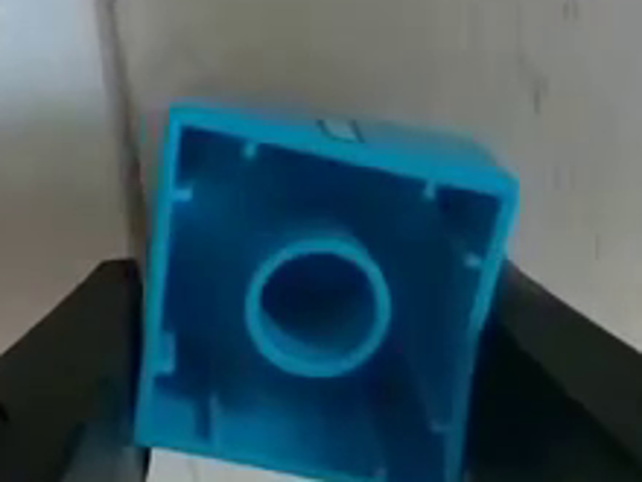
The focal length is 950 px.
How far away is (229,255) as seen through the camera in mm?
96

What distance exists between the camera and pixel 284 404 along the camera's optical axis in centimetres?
9.8

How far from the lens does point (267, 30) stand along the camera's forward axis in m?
0.114

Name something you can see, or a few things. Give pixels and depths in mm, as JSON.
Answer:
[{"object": "teal brick", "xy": [319, 316], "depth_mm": 99}]

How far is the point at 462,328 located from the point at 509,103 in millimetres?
40

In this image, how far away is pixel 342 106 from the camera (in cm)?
11.7

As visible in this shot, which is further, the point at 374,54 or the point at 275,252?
the point at 374,54

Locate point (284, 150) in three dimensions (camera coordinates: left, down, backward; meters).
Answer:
(0.004, -0.009, -0.094)

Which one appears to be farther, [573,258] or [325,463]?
[573,258]

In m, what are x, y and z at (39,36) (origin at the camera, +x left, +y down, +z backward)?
(0.034, -0.024, -0.110)

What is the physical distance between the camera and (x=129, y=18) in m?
0.111

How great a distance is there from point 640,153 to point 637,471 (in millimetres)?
67

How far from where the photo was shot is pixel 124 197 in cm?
11.6

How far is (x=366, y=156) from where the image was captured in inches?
3.53

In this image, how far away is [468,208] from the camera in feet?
0.308

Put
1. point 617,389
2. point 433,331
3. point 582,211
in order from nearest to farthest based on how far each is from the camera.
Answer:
point 617,389, point 433,331, point 582,211

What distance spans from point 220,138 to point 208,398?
26 mm
